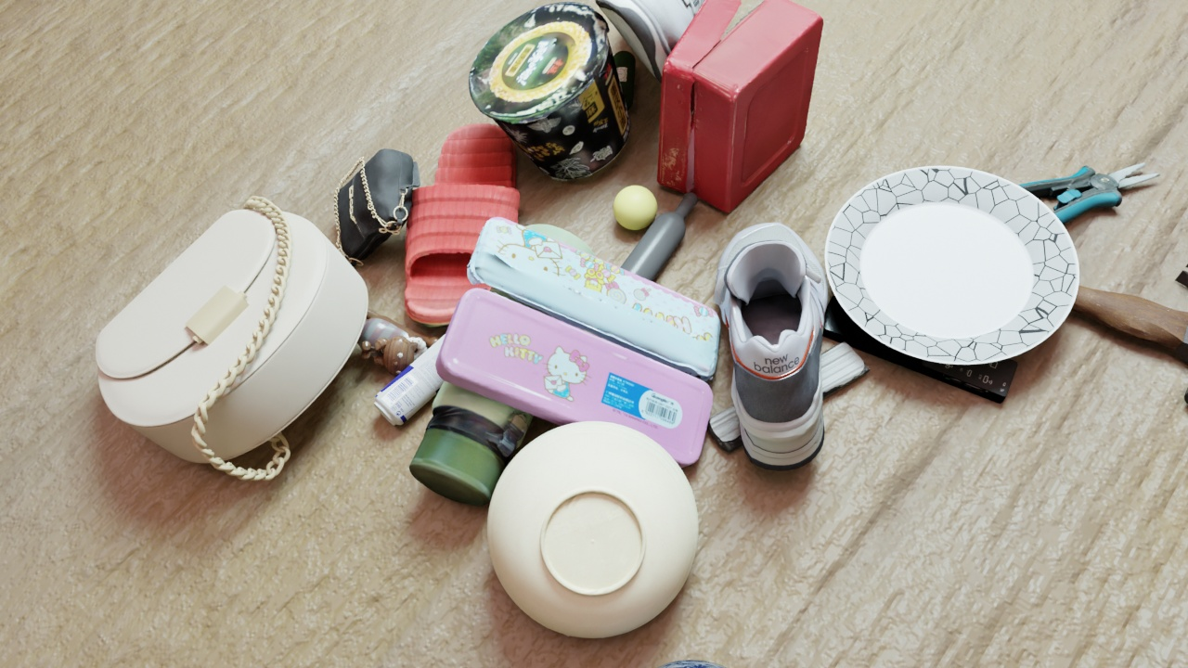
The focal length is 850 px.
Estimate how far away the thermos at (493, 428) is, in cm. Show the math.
Opposite edges: (571, 232), (440, 496)
Real span across the line of sight: about 23.5 cm
Apparent span = sqrt((571 - 440)^2 + (496 - 232)^2) = 295 px
Distance from the camera = focal length * real span / apparent span = 850 * 23.5 / 295 = 67.7 cm
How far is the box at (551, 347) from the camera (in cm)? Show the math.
Opposite edges: (458, 302), (712, 401)
Real span across the line of sight: about 21.0 cm
Apparent span = sqrt((712 - 458)^2 + (401 - 302)^2) = 273 px
Distance from the camera = focal length * real span / apparent span = 850 * 21.0 / 273 = 65.4 cm
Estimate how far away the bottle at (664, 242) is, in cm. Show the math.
Opposite edges: (694, 194), (637, 274)
Real span across the line of sight: about 8.8 cm
Apparent span = sqrt((694 - 637)^2 + (274 - 194)^2) = 98 px
Distance from the camera = focal length * real span / apparent span = 850 * 8.8 / 98 = 76.3 cm
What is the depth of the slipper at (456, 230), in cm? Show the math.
Opposite edges: (512, 141), (406, 313)
Real span across the line of sight: about 18.5 cm
Apparent span = sqrt((512 - 406)^2 + (313 - 141)^2) = 202 px
Distance from the camera = focal length * real span / apparent span = 850 * 18.5 / 202 = 77.8 cm
